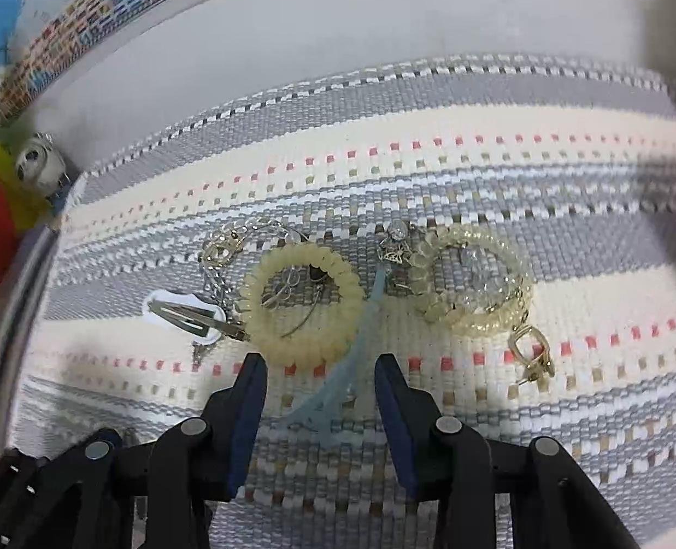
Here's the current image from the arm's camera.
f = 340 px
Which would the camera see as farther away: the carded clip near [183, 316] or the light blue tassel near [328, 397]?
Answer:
carded clip
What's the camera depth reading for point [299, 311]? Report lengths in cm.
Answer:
15.0
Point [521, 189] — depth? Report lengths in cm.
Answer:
15.0
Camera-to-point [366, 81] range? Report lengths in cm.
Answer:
21.0
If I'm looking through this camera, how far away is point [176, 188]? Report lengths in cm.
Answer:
22.1
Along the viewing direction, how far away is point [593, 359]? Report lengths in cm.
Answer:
10.3
